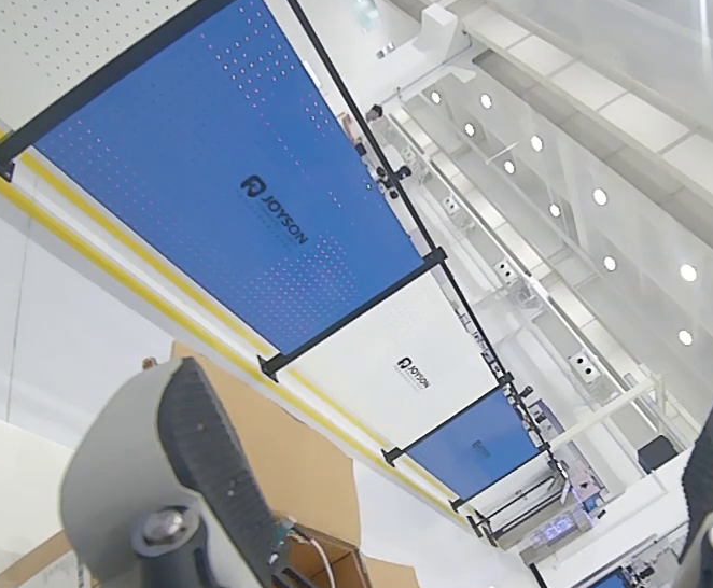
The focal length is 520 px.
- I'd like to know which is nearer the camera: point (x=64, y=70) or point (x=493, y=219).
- Between point (x=64, y=70) and point (x=493, y=219), the lens is nearest to point (x=64, y=70).
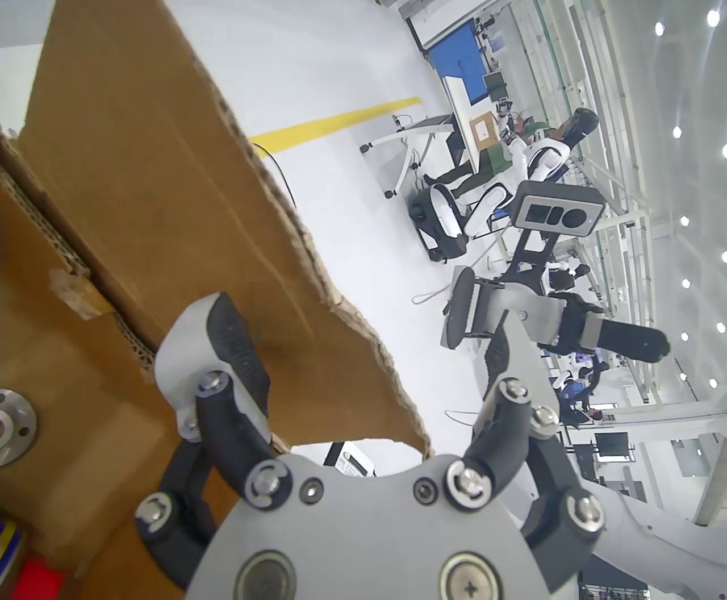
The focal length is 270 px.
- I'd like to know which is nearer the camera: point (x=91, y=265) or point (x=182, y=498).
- Between point (x=91, y=265) and point (x=182, y=498), the lens is nearest to point (x=182, y=498).
